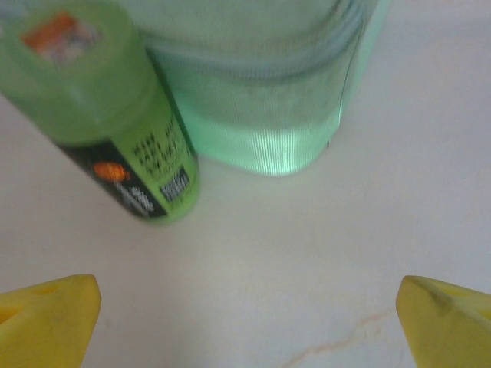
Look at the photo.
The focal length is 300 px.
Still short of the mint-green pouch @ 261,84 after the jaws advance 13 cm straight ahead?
No
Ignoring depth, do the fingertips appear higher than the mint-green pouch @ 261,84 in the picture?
No
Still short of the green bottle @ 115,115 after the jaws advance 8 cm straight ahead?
No
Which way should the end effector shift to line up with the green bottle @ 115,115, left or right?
Left
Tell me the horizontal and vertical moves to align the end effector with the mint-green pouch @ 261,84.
0.5 cm right, 5.4 cm up
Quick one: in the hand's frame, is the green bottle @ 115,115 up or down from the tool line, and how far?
4.7 cm up
